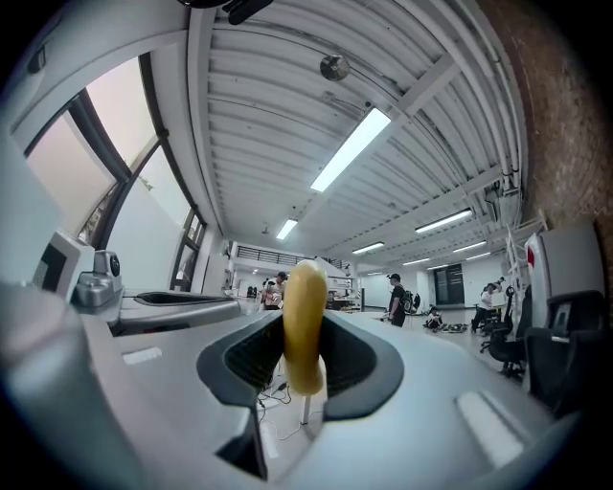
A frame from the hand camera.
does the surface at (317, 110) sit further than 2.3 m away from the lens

no

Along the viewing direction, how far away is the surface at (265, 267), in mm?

5068 mm

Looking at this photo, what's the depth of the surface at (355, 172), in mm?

1773 mm

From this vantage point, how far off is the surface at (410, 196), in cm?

207 cm

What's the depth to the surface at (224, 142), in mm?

1368 mm

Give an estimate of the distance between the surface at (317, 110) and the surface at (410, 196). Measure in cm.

199 cm

